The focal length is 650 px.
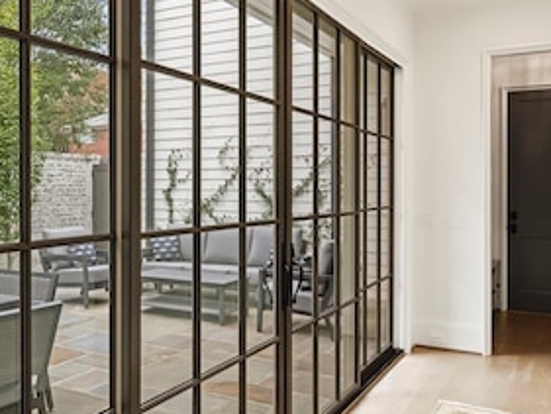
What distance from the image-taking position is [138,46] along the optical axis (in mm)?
1820

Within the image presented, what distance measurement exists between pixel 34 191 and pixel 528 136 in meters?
5.99

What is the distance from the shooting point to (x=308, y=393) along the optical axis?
3.20 meters

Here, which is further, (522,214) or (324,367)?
(522,214)

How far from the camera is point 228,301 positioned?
7.98 feet

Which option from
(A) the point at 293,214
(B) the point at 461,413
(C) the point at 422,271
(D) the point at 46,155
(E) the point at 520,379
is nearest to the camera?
(D) the point at 46,155

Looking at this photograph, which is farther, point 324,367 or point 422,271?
point 422,271

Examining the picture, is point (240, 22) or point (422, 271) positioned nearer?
point (240, 22)

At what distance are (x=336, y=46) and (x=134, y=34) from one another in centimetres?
193

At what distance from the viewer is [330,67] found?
3.47 m

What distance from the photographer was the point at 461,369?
14.8 feet

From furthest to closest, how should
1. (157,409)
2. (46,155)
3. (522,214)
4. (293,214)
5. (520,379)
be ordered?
1. (522,214)
2. (520,379)
3. (293,214)
4. (157,409)
5. (46,155)

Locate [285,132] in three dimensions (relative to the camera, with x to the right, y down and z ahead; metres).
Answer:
(0.03, -0.32, 2.79)

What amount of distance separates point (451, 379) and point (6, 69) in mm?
3616

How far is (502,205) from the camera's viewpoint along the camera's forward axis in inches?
266

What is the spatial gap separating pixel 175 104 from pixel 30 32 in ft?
2.08

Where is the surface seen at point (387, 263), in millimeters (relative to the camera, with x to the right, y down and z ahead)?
(773, 399, 4689)

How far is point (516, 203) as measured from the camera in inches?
265

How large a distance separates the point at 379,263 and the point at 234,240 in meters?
2.20

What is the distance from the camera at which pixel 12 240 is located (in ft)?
4.84

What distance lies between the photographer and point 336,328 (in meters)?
3.58

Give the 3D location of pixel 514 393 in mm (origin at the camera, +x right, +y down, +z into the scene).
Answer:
(1399, 1101, 4029)

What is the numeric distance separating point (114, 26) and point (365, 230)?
2643 millimetres
